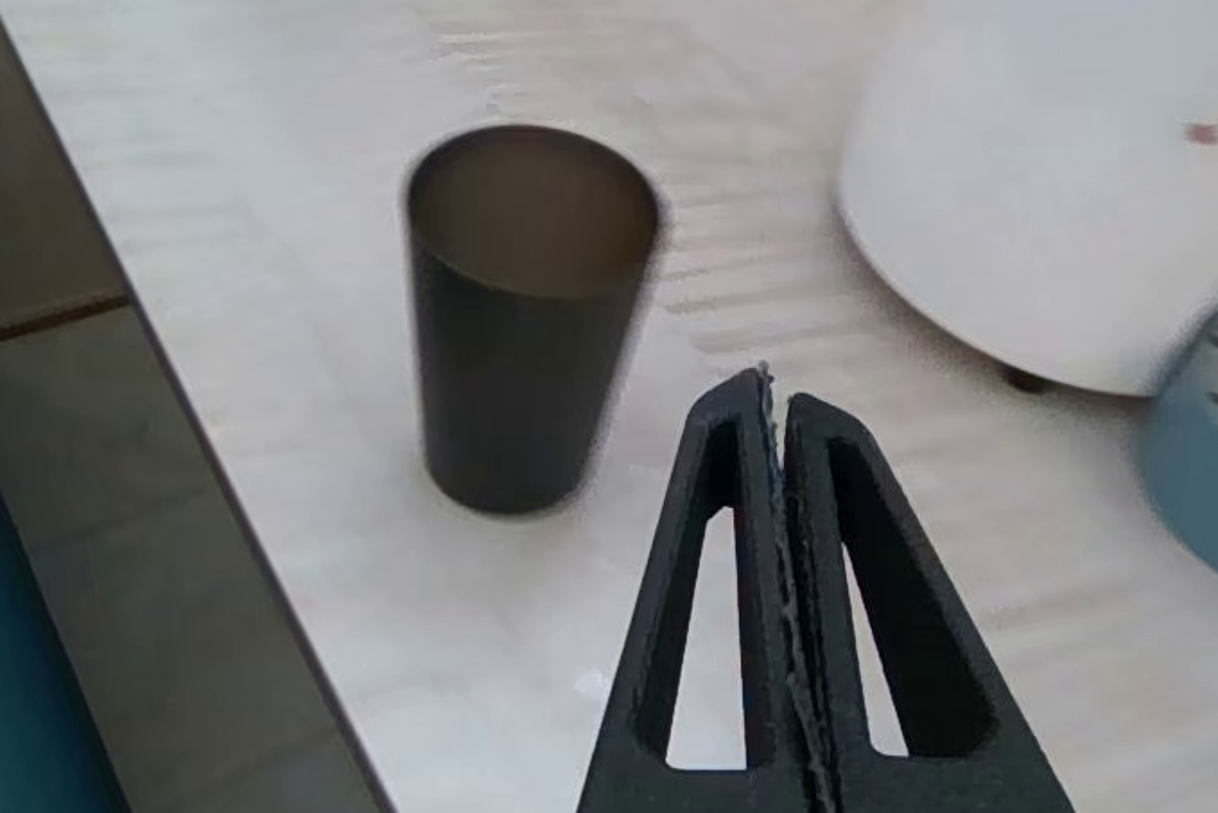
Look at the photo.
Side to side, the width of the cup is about 6.7 centimetres.
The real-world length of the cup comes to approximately 13.3 centimetres.
